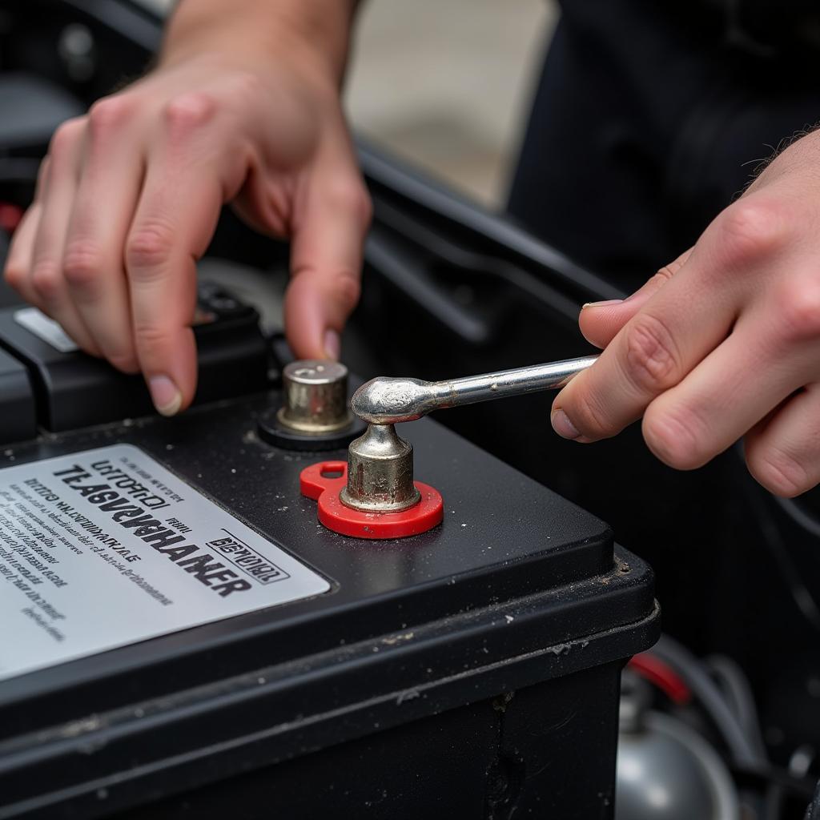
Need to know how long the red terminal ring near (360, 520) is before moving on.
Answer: Best guess, 4.7cm.
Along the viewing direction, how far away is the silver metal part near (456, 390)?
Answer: It's 61.5cm away.
